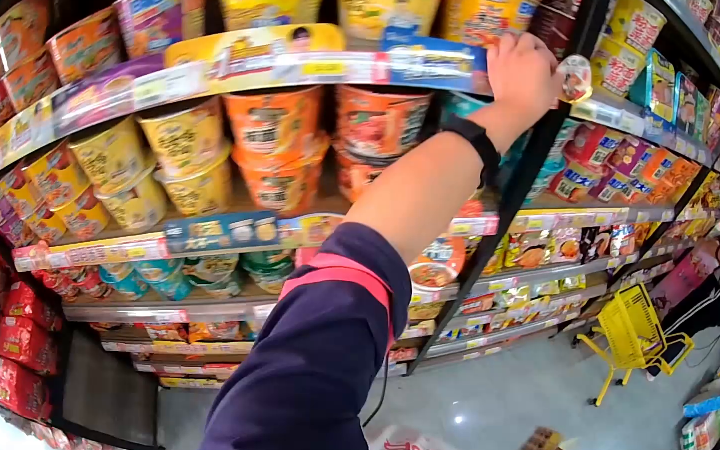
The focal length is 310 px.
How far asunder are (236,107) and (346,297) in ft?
0.930

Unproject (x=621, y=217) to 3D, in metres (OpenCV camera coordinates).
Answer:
(0.715, -0.036, 0.619)

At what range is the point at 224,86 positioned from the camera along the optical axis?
0.283 meters

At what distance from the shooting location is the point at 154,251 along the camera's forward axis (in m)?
0.455

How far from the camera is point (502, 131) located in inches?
10.35

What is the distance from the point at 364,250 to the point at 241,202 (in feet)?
1.255

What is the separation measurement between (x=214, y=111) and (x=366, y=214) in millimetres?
275

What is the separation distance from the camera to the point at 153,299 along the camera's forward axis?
641 mm

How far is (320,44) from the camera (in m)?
0.288

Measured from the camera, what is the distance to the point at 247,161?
16.05 inches

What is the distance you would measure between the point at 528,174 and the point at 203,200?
0.527m

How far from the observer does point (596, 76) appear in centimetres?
39.3

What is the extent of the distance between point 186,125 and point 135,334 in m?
0.869

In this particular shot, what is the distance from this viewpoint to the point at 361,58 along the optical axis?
0.981ft

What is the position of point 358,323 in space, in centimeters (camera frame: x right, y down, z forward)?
(-0.2, 6.2, 18.8)

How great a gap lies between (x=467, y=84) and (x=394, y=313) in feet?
0.913

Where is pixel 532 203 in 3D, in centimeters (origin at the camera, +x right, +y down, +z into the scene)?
(35.7, -5.1, 57.0)

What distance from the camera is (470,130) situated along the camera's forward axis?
0.831 ft
